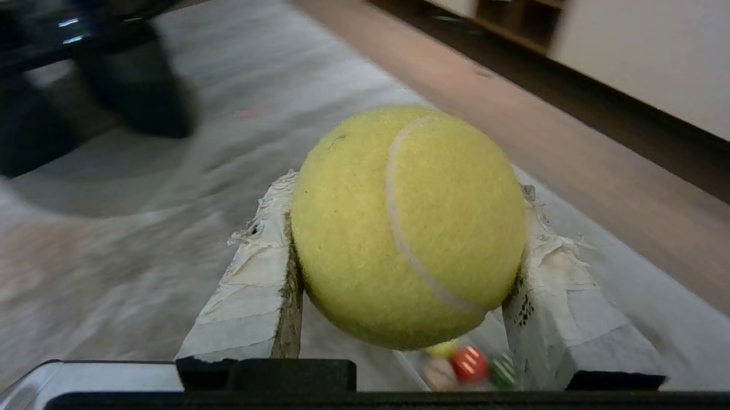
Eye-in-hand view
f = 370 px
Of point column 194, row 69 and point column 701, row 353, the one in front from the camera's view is point column 701, row 353.
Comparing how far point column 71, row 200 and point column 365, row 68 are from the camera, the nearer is point column 71, row 200.
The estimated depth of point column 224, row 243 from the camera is 0.89 metres.
